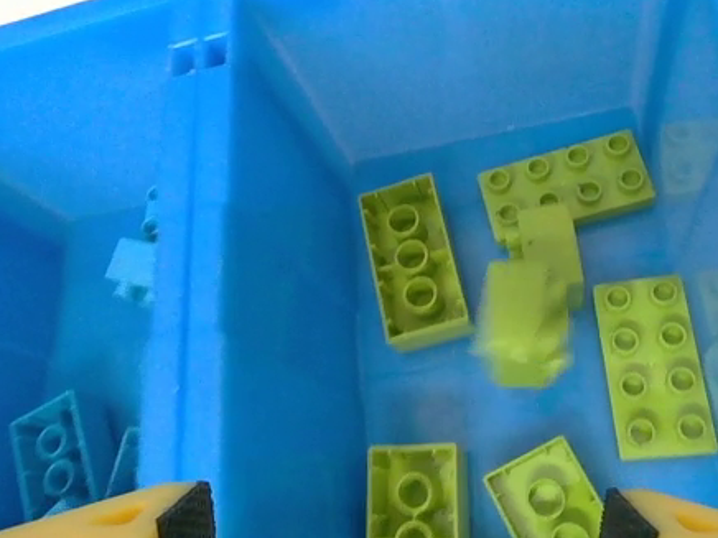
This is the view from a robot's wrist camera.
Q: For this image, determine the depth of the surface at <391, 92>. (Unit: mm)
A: 248 millimeters.
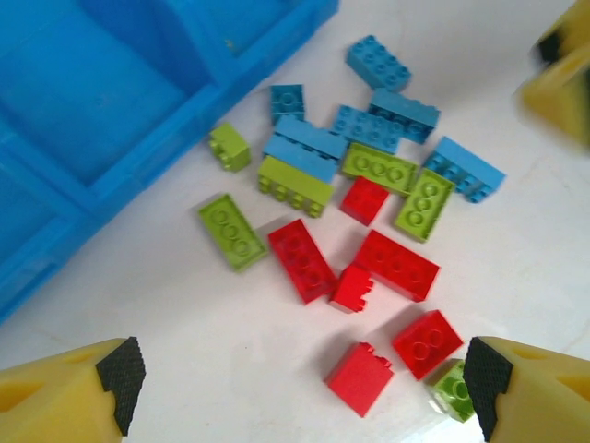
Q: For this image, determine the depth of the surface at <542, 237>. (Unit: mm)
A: 328 millimeters.
